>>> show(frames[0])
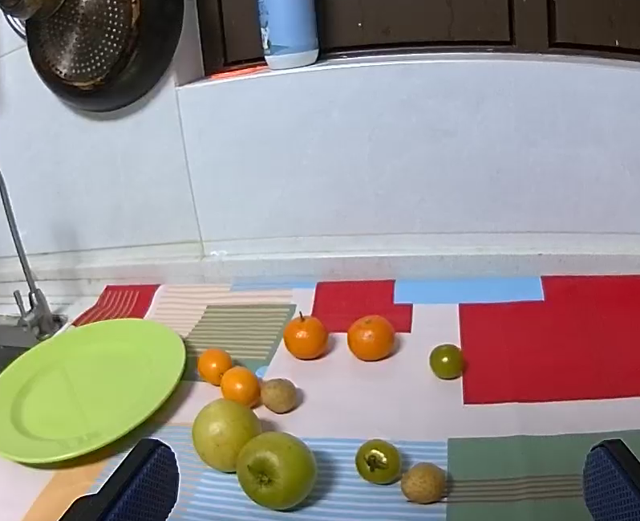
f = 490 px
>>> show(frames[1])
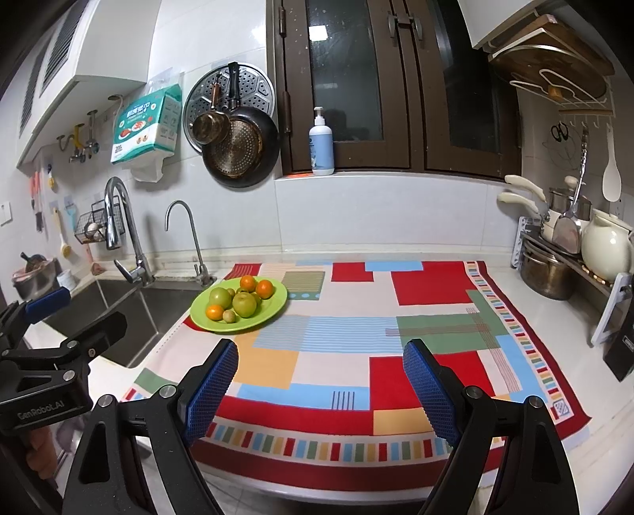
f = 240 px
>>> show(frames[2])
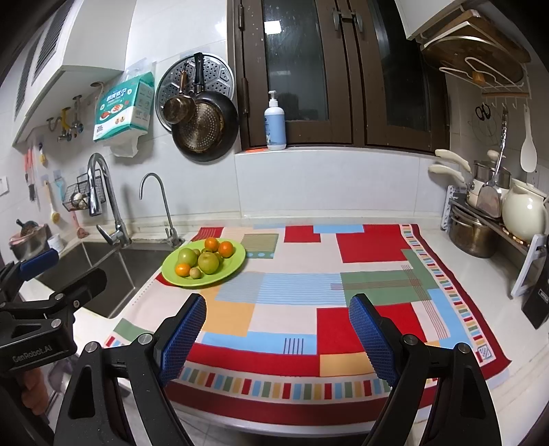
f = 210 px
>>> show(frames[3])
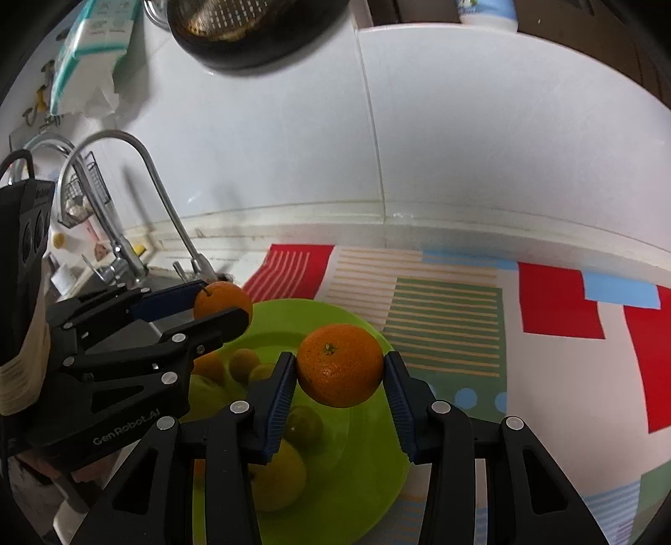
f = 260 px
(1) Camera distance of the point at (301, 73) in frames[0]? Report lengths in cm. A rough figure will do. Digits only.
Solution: 49
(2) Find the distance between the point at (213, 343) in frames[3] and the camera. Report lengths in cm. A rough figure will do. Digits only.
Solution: 12
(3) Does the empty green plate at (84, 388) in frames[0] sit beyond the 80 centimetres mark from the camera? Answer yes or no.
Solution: no
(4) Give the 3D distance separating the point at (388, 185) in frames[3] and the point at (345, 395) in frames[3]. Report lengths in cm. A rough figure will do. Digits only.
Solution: 22
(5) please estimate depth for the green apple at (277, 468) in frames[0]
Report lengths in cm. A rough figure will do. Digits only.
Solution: 27
